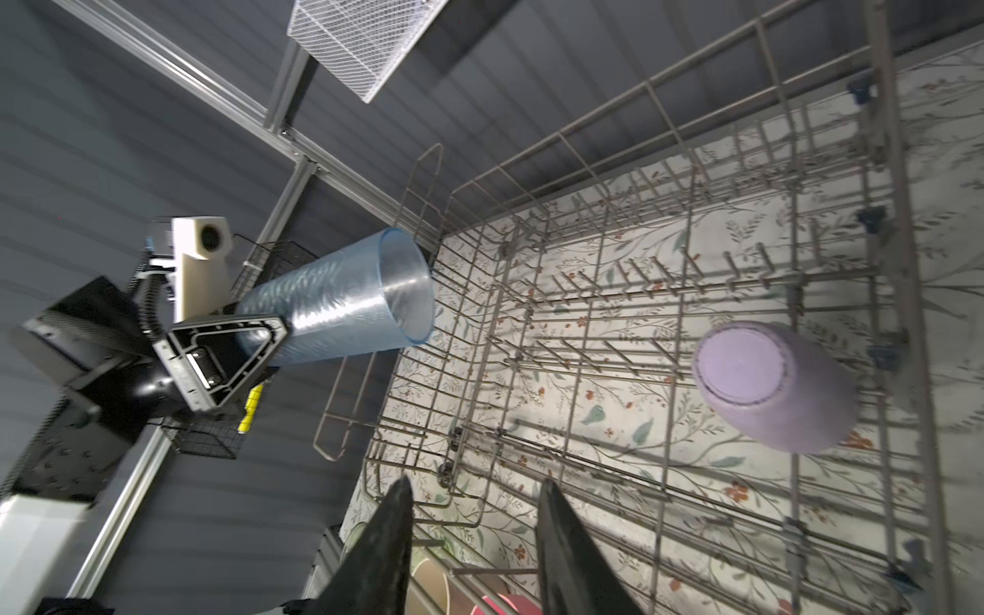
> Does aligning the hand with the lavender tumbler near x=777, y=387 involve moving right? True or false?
true
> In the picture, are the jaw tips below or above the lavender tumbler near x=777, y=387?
below
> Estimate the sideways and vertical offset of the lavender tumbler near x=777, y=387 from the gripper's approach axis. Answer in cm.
right 16cm, down 3cm
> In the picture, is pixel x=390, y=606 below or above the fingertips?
below
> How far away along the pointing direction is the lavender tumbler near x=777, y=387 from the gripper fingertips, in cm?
9cm
